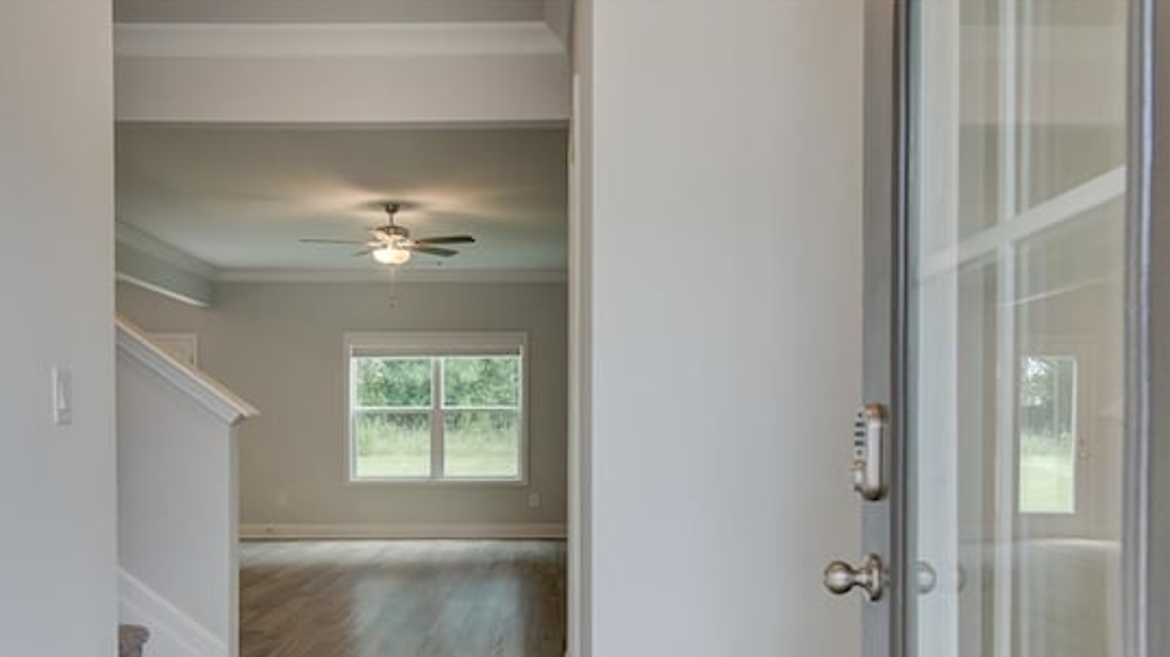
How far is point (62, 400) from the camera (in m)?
1.981
